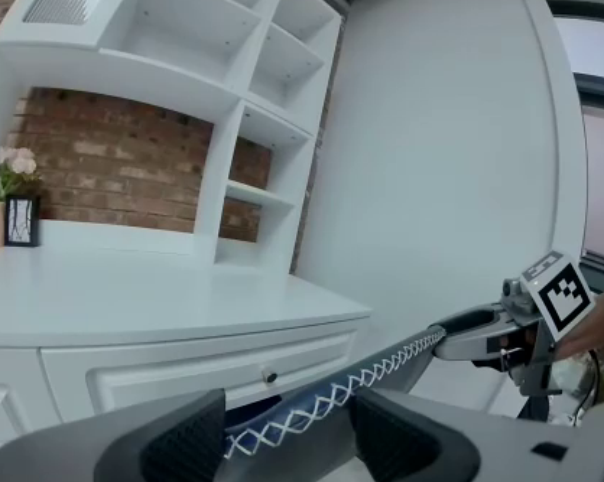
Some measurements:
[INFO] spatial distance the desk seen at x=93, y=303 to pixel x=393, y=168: 101.0 centimetres.
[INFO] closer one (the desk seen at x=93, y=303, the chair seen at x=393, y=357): The chair.
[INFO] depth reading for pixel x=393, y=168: 87.6 centimetres.
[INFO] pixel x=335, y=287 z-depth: 99.7 centimetres.
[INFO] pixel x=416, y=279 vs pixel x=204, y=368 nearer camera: Pixel x=204, y=368.
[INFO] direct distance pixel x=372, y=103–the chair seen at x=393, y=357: 119.8 centimetres.
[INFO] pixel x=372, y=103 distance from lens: 99.7 centimetres.
